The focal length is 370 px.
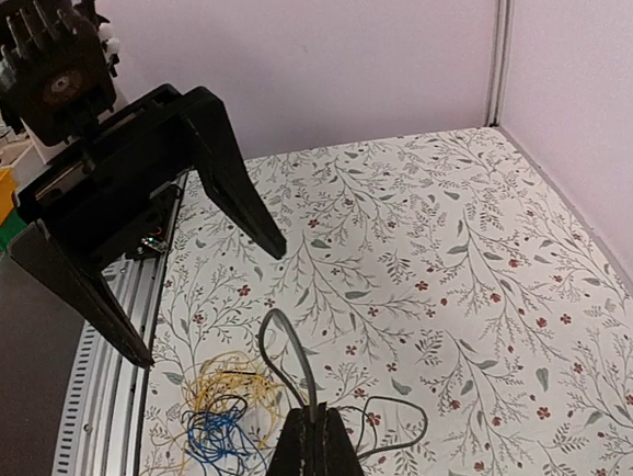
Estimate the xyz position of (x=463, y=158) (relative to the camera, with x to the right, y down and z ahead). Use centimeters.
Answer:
(29.6, -15.8, 70.1)

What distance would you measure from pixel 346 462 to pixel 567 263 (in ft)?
1.851

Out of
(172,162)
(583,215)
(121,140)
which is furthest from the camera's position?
(583,215)

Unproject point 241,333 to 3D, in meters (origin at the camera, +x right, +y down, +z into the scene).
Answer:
(-0.098, 0.126, 0.474)

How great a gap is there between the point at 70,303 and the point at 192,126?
9.3 centimetres

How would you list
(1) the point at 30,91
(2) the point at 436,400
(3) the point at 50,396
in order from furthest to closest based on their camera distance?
(3) the point at 50,396 > (2) the point at 436,400 > (1) the point at 30,91

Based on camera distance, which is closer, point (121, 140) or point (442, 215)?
point (121, 140)

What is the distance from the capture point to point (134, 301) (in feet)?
1.737

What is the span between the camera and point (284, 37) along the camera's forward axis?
0.663 metres

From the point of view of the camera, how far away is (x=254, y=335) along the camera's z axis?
18.52 inches

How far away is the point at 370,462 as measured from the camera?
0.341 m

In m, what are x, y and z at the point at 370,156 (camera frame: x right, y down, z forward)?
(0.109, -0.164, 0.735)

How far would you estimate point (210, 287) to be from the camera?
53.5cm

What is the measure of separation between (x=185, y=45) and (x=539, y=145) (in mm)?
749

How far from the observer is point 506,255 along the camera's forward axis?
514 millimetres

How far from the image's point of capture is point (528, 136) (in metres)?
0.697

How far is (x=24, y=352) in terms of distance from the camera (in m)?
0.465

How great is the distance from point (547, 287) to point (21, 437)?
78.2 centimetres

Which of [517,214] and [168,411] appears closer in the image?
[168,411]

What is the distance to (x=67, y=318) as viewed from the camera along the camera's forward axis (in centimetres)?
51.1

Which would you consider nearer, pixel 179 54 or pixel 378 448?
pixel 378 448

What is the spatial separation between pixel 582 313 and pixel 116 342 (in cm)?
53.8

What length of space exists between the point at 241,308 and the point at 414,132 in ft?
1.945
